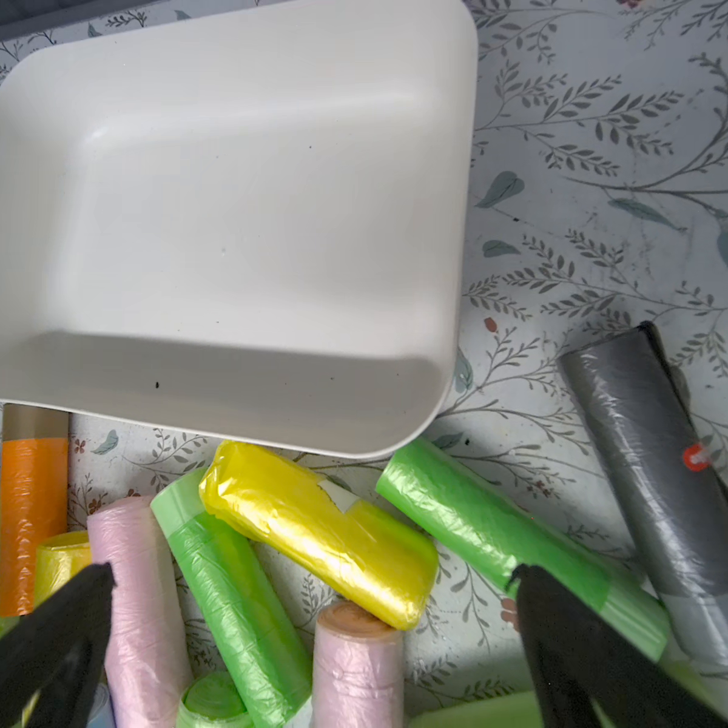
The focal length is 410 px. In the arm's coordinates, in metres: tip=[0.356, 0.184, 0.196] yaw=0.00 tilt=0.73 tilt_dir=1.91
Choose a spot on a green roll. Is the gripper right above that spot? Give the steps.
Green roll: pixel (430, 486)
Spot straight below the gripper: (394, 509)
Offset right in the image ~ 0.021 m
Offset up in the image ~ 0.013 m
Image right, in the arm's axes = (cos(yaw), sin(yaw)) = (cos(0.00), sin(0.00)) = (1.000, 0.000)
Image up, in the arm's axes = (-sin(yaw), cos(yaw)) = (0.000, 1.000)
Move = offset right * image right + offset up * image up = 0.021 * (1.000, 0.000) + 0.013 * (0.000, 1.000) = (0.021, 0.013) m
Target = tip + move = (0.356, 0.184) + (0.021, 0.013) = (0.377, 0.197) m
Distance to move = sqrt(0.021**2 + 0.013**2) = 0.025 m
Lined up (within 0.02 m)? 0.025 >= 0.02, so no
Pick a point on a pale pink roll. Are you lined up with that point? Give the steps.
Pale pink roll: pixel (357, 680)
Spot straight below the gripper: (394, 509)
Offset right in the image ~ -0.021 m
Offset up in the image ~ -0.081 m
Image right, in the arm's axes = (cos(yaw), sin(yaw)) = (cos(0.00), sin(0.00)) = (1.000, 0.000)
Image up, in the arm's axes = (-sin(yaw), cos(yaw)) = (0.000, 1.000)
Move = offset right * image right + offset up * image up = -0.021 * (1.000, 0.000) + (-0.081) * (0.000, 1.000) = (-0.021, -0.081) m
Target = tip + move = (0.356, 0.184) + (-0.021, -0.081) = (0.335, 0.103) m
Distance to move = sqrt((-0.021)**2 + (-0.081)**2) = 0.084 m
Lined up (within 0.02 m)? 0.084 >= 0.02, so no
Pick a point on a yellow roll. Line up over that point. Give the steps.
Yellow roll: pixel (289, 509)
Spot straight below the gripper: (394, 509)
Offset right in the image ~ -0.060 m
Offset up in the image ~ -0.001 m
Image right, in the arm's axes = (cos(yaw), sin(yaw)) = (cos(0.00), sin(0.00)) = (1.000, 0.000)
Image up, in the arm's axes = (-sin(yaw), cos(yaw)) = (0.000, 1.000)
Move = offset right * image right + offset up * image up = -0.060 * (1.000, 0.000) + (-0.001) * (0.000, 1.000) = (-0.060, -0.001) m
Target = tip + move = (0.356, 0.184) + (-0.060, -0.001) = (0.296, 0.183) m
Distance to move = sqrt((-0.060)**2 + (-0.001)**2) = 0.060 m
Already lined up (within 0.02 m)? 0.060 >= 0.02, so no
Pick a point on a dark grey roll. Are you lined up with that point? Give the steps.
Dark grey roll: pixel (713, 580)
Spot straight below the gripper: (394, 509)
Offset right in the image ~ 0.147 m
Offset up in the image ~ -0.022 m
Image right, in the arm's axes = (cos(yaw), sin(yaw)) = (cos(0.00), sin(0.00)) = (1.000, 0.000)
Image up, in the arm's axes = (-sin(yaw), cos(yaw)) = (0.000, 1.000)
Move = offset right * image right + offset up * image up = 0.147 * (1.000, 0.000) + (-0.022) * (0.000, 1.000) = (0.147, -0.022) m
Target = tip + move = (0.356, 0.184) + (0.147, -0.022) = (0.503, 0.162) m
Distance to move = sqrt(0.147**2 + (-0.022)**2) = 0.149 m
Lined up (within 0.02 m)? 0.149 >= 0.02, so no
